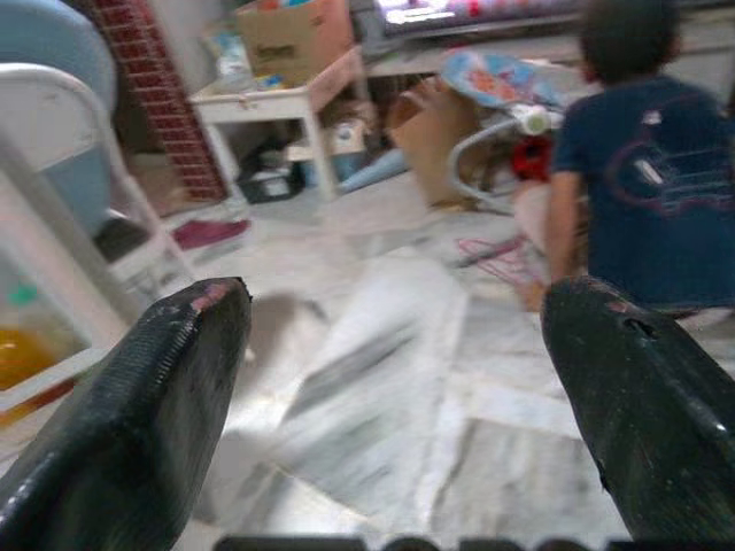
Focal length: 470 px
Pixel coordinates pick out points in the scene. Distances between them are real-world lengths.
**Question:** How far off is point (709, 507) from point (278, 464)?
**Answer:** 37.9 inches.

**Question:** How far off is point (528, 100) from point (679, 87)?
**Answer:** 22.2 inches.

**Question:** How far off is point (526, 121) from point (667, 150)?
**Answer:** 15.1 inches.

**Question:** is point (526, 121) nearer to camera compared to point (679, 87)
**Answer:** No.

**Question:** What's the range from the camera to point (708, 98)?
**Answer:** 34.2 inches.

**Question:** At what distance from the camera does point (528, 100) appear?
**Answer:** 55.1 inches.

**Question:** Depth to point (278, 464), please.
**Answer:** 36.6 inches.

